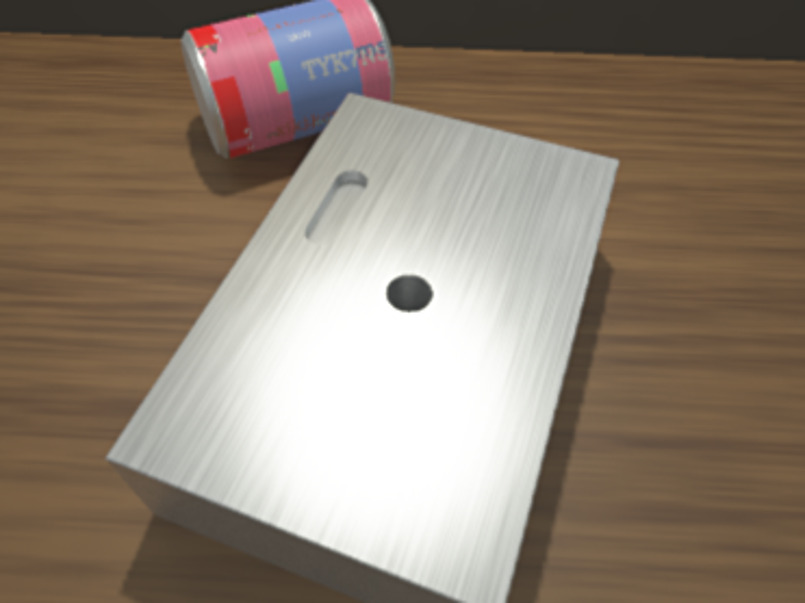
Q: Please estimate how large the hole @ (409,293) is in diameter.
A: 2.0cm
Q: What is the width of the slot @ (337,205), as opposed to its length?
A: 1.6cm
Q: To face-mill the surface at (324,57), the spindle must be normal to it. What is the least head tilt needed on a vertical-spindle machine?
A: 46°
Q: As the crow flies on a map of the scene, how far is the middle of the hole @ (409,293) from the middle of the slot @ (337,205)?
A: 5.9cm
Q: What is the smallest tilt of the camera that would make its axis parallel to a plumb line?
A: 35°
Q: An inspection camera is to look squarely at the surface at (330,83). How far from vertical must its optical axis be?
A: 69°
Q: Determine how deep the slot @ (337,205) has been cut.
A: 0.7cm
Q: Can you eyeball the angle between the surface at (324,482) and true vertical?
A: 90°
